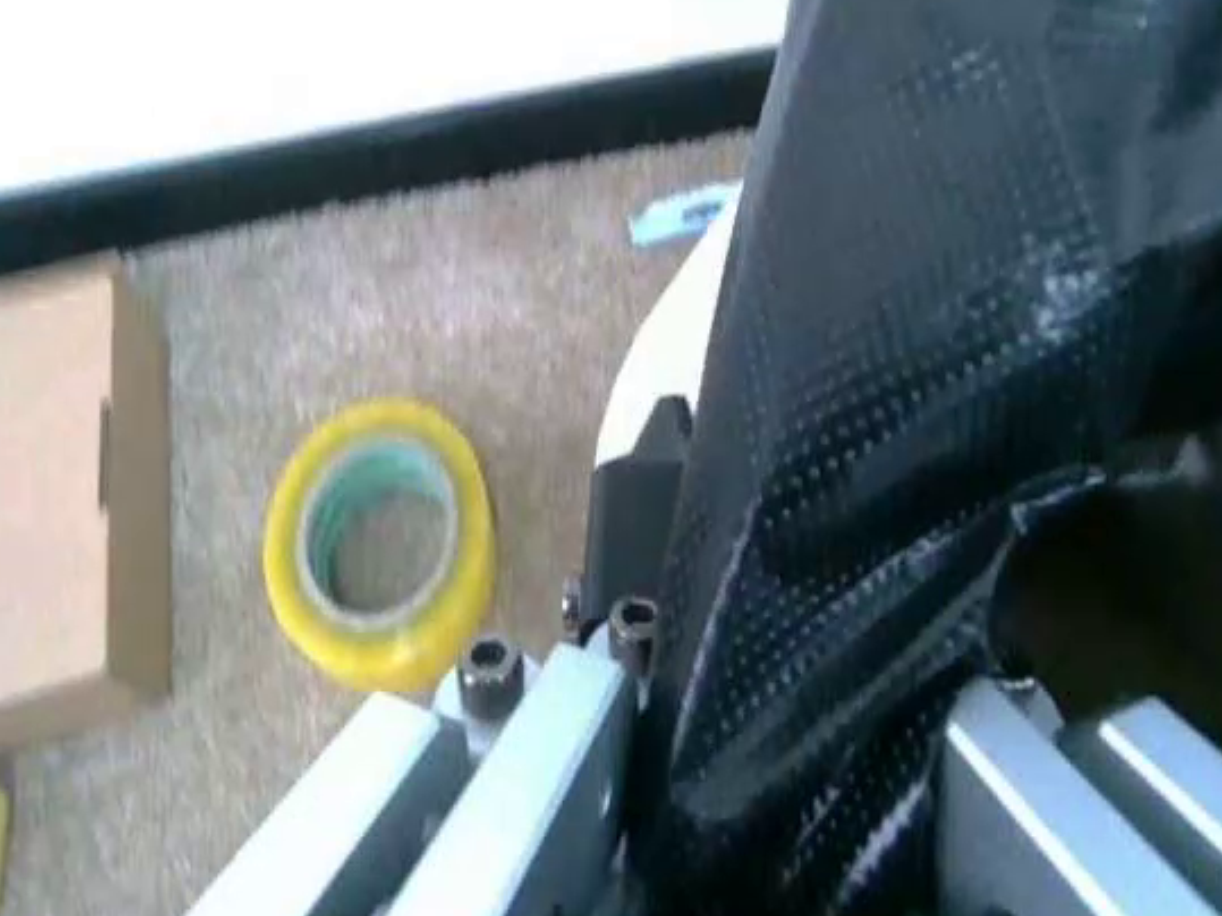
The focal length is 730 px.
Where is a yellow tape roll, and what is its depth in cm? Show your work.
Pixel: (379, 447)
Edge pixels: (264, 545), (493, 545)
Size in pixels = 493 - 264 = 229 px
Physical size ~ 12.2 cm
Distance from the camera = focal length * physical size / size in pixels = 730 * 12.2 / 229 = 38.9 cm
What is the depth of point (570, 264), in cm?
51.7
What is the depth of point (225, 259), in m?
0.50
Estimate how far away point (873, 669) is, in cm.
7.8
